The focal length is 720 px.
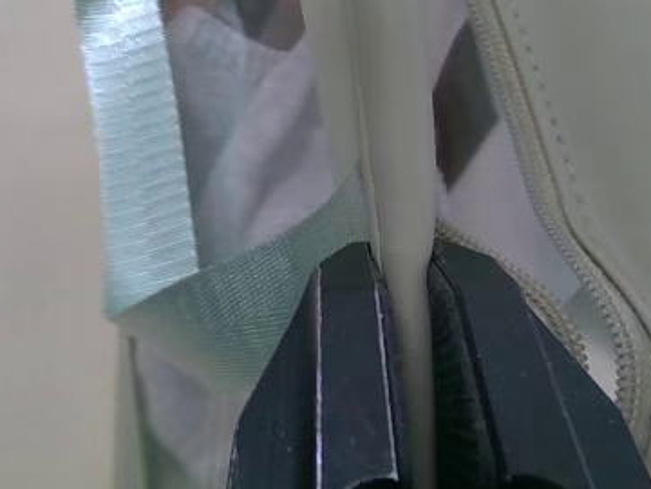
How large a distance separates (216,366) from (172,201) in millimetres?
46

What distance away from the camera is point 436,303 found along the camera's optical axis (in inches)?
3.09

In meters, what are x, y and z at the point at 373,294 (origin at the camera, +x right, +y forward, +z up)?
(0.005, 0.076, -0.005)

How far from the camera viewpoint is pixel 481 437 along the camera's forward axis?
0.206 feet

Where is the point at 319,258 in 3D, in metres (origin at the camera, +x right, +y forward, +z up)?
(-0.001, 0.098, -0.002)

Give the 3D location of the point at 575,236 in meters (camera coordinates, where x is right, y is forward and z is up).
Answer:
(0.034, 0.098, 0.001)

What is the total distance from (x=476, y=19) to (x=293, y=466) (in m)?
0.072

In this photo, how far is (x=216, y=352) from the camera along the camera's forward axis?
0.392 feet

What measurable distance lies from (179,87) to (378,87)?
86 mm

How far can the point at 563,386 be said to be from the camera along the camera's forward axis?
66 mm

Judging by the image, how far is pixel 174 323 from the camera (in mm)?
120

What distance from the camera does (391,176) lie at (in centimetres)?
8.7

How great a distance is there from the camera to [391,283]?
0.082 meters

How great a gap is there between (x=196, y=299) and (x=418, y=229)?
45 mm

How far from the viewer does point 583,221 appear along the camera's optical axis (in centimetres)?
9.9

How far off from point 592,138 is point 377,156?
37 mm

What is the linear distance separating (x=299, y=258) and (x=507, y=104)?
3.7 cm

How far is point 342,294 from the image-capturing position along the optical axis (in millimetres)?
76
